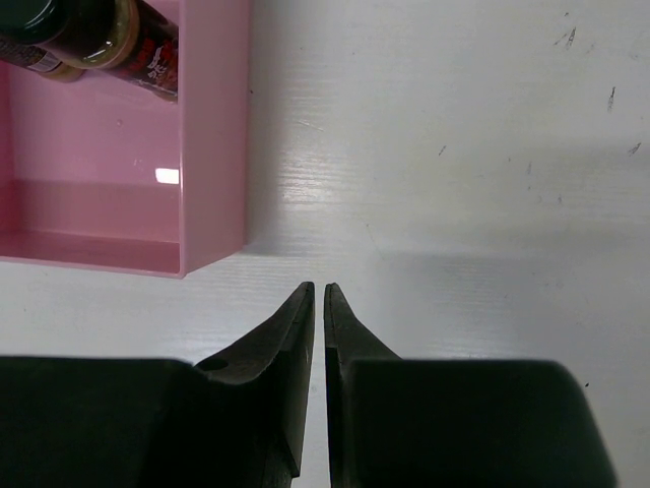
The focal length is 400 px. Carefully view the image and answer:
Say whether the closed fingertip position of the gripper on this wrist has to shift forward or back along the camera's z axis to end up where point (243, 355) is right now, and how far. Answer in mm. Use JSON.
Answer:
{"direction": "back", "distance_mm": 68}

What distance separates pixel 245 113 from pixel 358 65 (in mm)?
69

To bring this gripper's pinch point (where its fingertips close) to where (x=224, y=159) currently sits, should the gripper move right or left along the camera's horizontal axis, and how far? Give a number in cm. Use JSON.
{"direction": "left", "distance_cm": 5.0}

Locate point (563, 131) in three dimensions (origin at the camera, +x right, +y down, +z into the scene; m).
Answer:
(0.120, -0.057, 0.206)

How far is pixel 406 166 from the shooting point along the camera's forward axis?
8.71 inches

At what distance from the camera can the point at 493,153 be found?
0.213 metres

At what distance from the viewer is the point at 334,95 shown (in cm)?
22.3

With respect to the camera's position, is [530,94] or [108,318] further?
[108,318]

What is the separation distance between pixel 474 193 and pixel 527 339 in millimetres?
87

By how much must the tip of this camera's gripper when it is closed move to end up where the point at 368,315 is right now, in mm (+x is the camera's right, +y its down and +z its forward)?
(26, 25, 86)

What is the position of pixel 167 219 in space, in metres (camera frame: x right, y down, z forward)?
(-0.103, -0.014, 0.245)

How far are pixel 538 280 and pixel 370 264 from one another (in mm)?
93

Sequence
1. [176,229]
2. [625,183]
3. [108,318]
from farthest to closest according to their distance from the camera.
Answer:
[108,318] > [176,229] > [625,183]

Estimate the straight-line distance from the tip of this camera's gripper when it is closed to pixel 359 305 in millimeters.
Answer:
91

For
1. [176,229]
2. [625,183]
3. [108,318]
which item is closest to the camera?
[625,183]

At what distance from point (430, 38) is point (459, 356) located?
0.581 ft

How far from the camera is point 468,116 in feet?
0.698

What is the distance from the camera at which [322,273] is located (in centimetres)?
23.7

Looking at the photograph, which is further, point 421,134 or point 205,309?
point 205,309

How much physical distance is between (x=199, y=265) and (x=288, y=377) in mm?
134

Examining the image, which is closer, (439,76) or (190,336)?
(439,76)

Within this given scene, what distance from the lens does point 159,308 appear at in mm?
258

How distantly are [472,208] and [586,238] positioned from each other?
61 mm

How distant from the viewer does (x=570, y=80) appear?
0.202 metres

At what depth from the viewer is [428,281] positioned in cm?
22.8

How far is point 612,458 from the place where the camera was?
0.729 feet

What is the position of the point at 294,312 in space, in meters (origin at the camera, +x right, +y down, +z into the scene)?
(-0.011, 0.020, 0.109)
